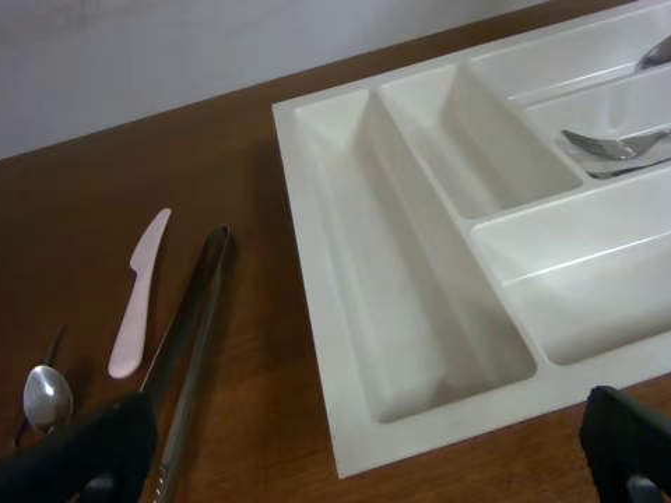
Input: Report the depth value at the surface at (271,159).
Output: 44.3 centimetres
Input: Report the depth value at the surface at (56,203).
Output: 47.9 centimetres
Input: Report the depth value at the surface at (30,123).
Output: 56.9 centimetres
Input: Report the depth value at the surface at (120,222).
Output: 42.6 centimetres
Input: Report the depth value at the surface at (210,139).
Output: 50.4 centimetres
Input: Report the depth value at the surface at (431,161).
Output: 38.0 centimetres
